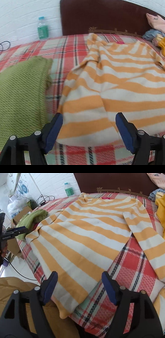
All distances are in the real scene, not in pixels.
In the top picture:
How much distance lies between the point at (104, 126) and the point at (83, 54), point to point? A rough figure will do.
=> Around 10 inches.
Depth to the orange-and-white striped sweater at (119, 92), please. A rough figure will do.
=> Around 7 inches.
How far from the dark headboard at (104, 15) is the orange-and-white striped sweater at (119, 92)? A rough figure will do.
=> Around 19 inches.
